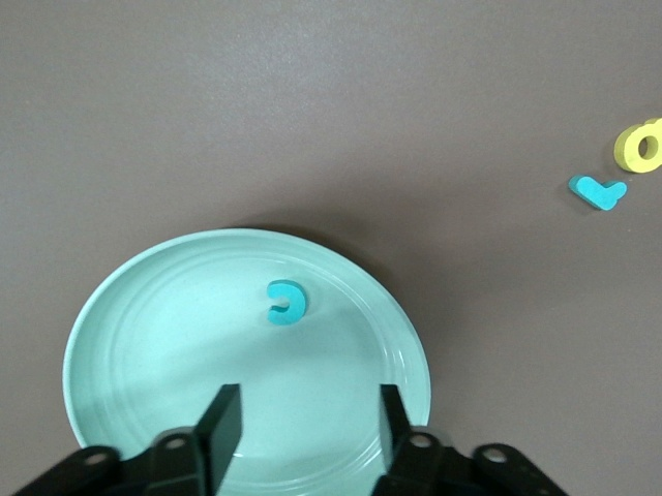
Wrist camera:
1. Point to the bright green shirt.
bright green shirt not found
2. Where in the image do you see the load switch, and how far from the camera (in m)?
not found
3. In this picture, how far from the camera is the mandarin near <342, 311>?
not in the image
